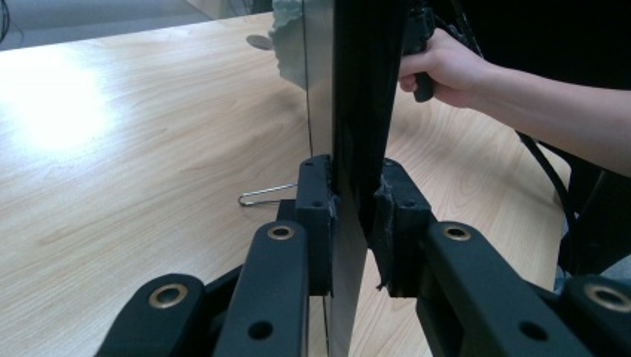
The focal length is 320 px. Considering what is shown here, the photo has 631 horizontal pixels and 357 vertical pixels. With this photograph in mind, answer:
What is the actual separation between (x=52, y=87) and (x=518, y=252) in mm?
535

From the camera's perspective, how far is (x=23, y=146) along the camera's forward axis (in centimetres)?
27.4

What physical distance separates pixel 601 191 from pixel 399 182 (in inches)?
17.51

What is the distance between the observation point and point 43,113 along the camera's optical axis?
0.995ft

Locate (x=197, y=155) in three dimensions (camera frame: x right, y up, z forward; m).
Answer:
(-0.117, 0.023, 0.323)

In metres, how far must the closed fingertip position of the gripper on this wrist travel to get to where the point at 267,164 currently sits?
0.239

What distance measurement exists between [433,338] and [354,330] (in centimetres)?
19.4

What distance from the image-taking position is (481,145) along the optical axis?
508 millimetres

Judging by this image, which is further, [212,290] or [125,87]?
[125,87]

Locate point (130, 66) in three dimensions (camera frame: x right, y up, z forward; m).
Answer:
(-0.223, 0.136, 0.389)

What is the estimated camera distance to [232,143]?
0.350 m

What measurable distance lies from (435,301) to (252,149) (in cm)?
29.8

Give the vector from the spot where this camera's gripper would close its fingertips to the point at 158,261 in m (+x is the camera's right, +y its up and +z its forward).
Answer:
(-0.128, -0.056, 0.130)

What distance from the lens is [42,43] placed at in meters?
1.308

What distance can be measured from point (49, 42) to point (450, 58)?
1.637 m

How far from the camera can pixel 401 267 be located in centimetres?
8.3

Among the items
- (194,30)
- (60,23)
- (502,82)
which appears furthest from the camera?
(60,23)

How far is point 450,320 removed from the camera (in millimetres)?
70

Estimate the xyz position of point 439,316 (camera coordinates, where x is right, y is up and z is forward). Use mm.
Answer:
(28, -31, 73)

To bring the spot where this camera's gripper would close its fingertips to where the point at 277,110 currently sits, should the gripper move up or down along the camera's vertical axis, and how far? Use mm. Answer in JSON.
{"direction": "up", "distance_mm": 92}

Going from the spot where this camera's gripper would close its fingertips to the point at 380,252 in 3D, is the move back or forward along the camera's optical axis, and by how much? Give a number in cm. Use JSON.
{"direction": "back", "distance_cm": 2.3}

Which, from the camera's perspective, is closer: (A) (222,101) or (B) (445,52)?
(B) (445,52)

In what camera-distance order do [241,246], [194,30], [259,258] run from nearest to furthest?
[259,258] → [241,246] → [194,30]

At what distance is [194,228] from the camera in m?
0.269

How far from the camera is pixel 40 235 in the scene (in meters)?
0.230

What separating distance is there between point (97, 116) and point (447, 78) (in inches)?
14.85

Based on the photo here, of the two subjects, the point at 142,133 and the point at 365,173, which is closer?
the point at 365,173
